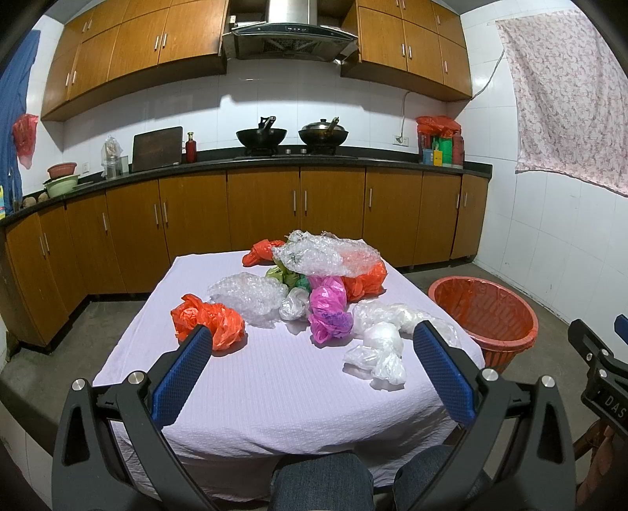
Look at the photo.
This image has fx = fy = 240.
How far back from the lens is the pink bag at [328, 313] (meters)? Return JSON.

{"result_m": 0.315}

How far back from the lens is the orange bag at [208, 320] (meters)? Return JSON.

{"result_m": 0.299}

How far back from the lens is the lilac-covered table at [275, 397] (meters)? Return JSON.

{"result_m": 0.247}

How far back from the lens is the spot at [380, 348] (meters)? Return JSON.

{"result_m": 0.277}

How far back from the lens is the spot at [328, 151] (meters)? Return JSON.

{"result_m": 1.452}

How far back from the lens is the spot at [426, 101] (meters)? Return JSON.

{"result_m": 1.718}

